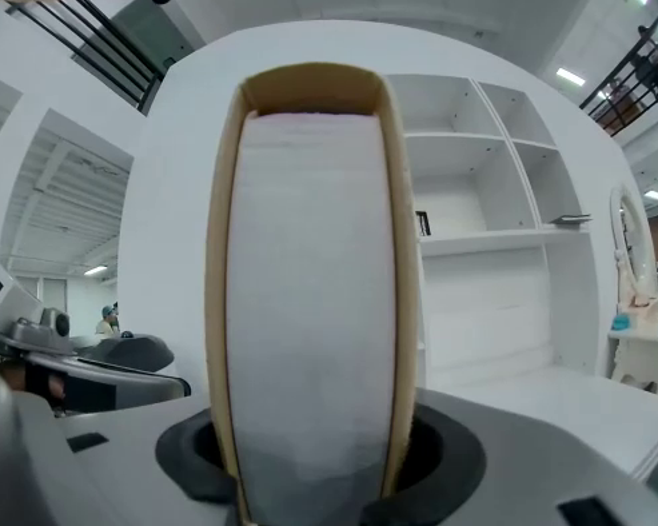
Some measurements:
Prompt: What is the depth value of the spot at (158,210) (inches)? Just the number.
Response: 37.1

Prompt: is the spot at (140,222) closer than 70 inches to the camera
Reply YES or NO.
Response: YES

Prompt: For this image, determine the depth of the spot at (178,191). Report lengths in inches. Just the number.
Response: 36.7

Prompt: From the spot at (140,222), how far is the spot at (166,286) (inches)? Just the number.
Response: 20.1

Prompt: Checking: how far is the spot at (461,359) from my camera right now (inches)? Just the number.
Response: 24.8

